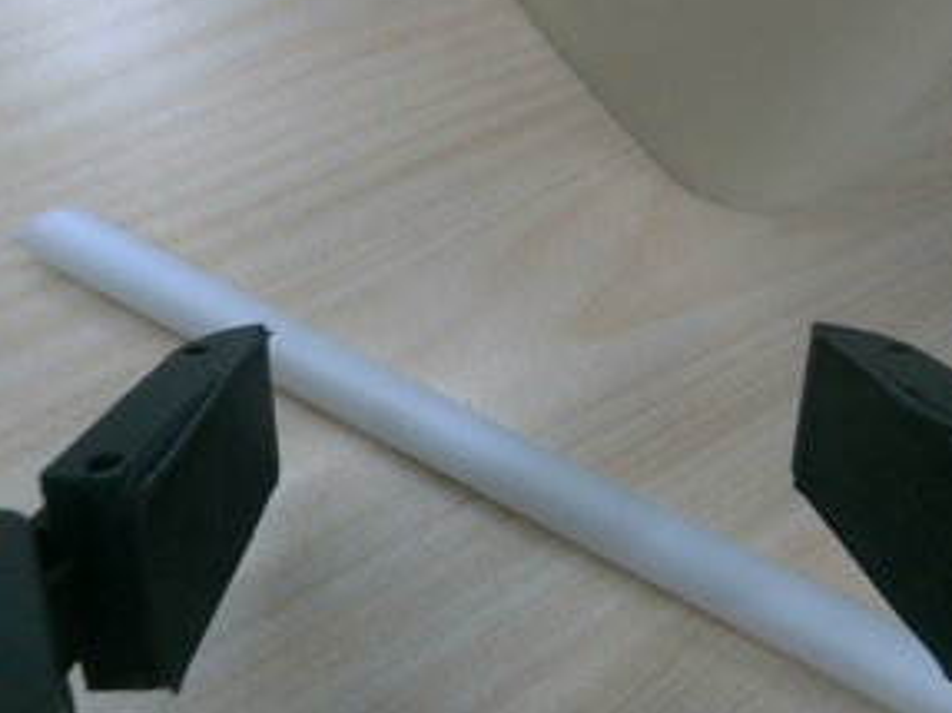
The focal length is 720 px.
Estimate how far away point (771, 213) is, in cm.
16.4
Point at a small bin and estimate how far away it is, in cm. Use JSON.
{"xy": [777, 54], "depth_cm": 12.9}
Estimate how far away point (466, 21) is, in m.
0.18
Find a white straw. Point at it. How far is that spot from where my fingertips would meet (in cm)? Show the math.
Where the fingertips would meet: pixel (549, 360), depth ~ 11.2 cm
White straw: pixel (446, 446), depth ~ 12.7 cm
Forward = object depth - fingertip depth = 12.7 - 11.2 = 1.5 cm
Right of the fingertips ~ -1.7 cm
Down from the fingertips ~ 1.6 cm
Total distance = sqrt(forward**2 + right**2 + down**2) = sqrt(1.5**2 + (-1.7)**2 + 1.6**2) = 2.8 cm
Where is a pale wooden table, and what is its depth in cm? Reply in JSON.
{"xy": [31, 71], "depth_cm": 16.2}
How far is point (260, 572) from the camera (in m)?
0.12
